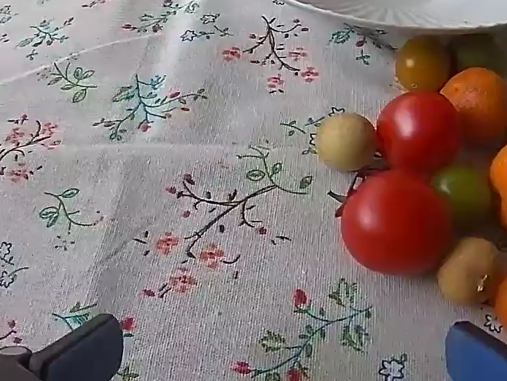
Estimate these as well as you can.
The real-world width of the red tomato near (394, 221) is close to 1.6 inches.
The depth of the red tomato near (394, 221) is 6.7 inches.
